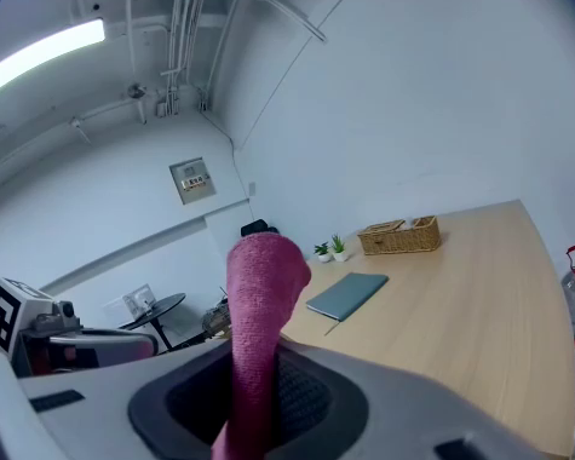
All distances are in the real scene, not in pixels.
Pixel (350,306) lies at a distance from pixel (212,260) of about 2.14 meters.
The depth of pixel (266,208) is 2.47 meters.
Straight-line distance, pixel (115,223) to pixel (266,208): 1.97 meters.
